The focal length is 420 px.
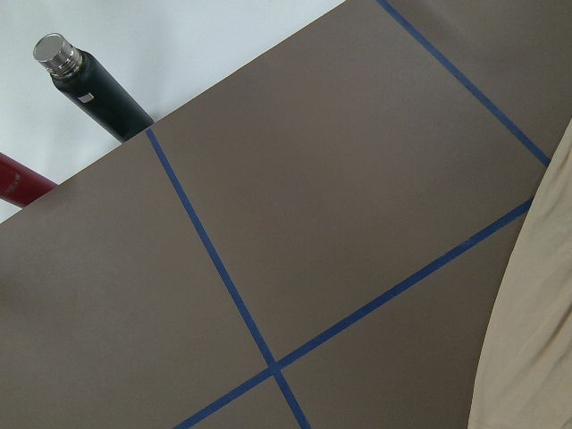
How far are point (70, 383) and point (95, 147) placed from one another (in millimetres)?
391

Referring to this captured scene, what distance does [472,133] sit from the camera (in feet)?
1.717

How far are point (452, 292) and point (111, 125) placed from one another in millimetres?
555

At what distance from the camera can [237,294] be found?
0.520 meters

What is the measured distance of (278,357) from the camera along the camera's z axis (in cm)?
48.4

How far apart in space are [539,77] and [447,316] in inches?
13.02

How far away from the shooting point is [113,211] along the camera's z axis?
1.968 feet

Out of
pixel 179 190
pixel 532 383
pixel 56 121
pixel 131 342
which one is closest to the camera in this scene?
pixel 532 383

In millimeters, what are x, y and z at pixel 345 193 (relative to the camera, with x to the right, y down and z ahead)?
(76, -30, 533)

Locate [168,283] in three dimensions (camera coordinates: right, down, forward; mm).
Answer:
(-154, 88, 544)

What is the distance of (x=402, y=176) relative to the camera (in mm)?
524

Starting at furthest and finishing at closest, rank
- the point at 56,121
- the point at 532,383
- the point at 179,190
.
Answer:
the point at 56,121 > the point at 179,190 > the point at 532,383

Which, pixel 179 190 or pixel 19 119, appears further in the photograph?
pixel 19 119

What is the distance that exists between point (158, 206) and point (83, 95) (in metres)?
0.202

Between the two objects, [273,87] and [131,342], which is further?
[273,87]

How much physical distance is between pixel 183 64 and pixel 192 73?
0.092 feet

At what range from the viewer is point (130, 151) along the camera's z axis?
24.75 inches

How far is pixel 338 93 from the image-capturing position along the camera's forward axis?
23.05 inches

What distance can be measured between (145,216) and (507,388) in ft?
1.596

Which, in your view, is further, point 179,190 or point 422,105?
point 179,190

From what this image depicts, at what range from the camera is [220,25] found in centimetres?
79.9

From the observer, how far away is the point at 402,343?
0.461m

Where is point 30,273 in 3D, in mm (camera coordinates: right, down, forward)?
(-367, 82, 595)
